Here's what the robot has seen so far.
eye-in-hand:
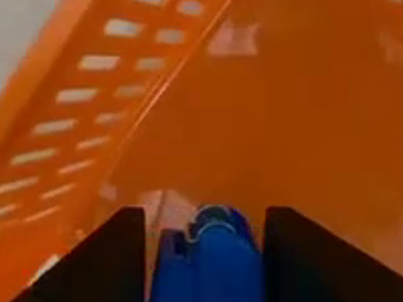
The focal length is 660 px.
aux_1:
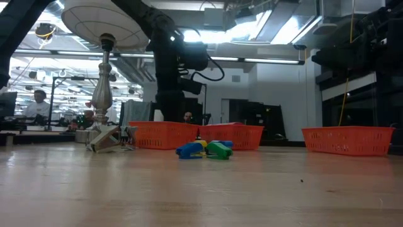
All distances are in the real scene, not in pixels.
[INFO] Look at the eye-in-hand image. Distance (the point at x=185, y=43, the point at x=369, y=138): 5 cm
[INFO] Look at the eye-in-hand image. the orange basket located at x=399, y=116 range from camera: 15 cm
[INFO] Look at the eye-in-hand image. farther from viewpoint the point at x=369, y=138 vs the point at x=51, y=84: The point at x=369, y=138
